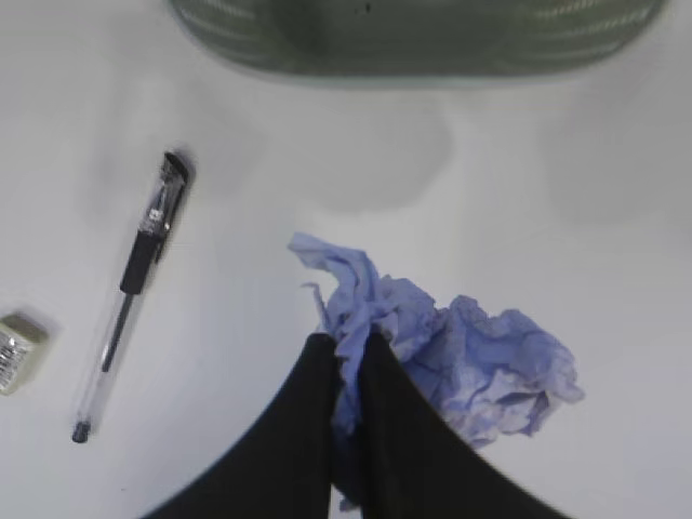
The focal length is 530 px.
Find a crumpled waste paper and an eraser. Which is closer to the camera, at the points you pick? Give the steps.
Crumpled waste paper: at (465, 358), depth ~ 11.4 cm
Eraser: at (16, 348), depth ~ 25.8 cm
Comparison: 11.4 < 25.8
Closer to the camera: crumpled waste paper
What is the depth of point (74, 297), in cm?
26.4
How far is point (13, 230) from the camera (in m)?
0.259
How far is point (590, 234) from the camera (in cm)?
24.9
